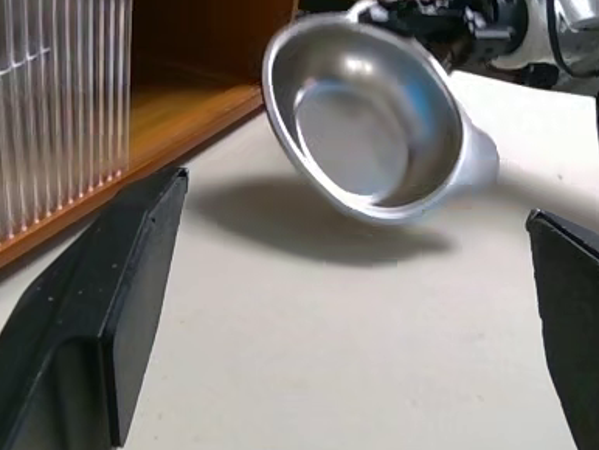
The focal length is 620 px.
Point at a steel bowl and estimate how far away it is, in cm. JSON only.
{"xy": [365, 114], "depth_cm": 39.2}
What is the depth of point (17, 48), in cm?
23.4
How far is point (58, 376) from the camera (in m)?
0.066
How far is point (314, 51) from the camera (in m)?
0.384
